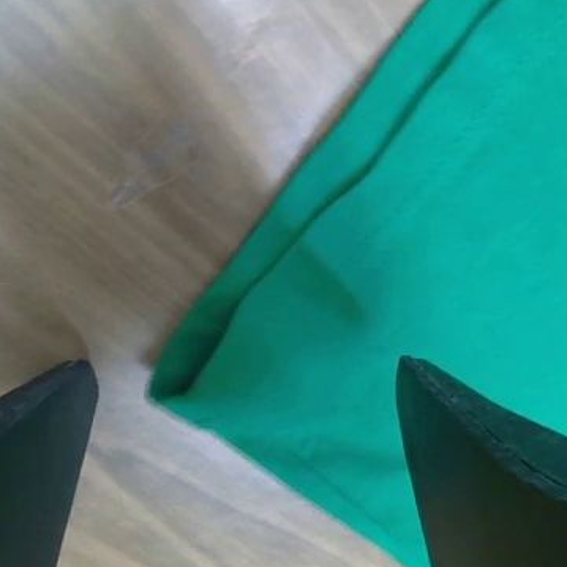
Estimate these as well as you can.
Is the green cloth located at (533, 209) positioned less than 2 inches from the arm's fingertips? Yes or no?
No.
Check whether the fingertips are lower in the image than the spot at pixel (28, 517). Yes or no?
No.
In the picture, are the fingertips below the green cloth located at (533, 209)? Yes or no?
Yes.
